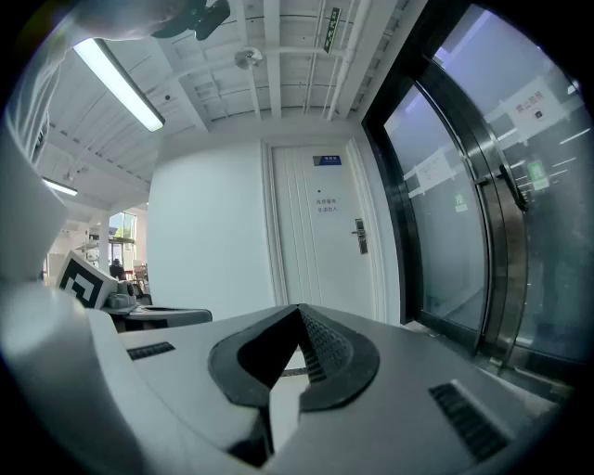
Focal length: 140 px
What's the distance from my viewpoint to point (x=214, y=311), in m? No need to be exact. Around 1.05 meters
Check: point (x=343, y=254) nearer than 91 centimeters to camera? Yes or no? No
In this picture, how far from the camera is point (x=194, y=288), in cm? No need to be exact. Around 105 centimeters
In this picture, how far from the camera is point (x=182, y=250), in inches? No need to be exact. Around 42 inches
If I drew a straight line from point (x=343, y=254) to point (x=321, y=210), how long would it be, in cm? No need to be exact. Around 45 centimeters
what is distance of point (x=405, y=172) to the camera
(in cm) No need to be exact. Around 107 centimeters
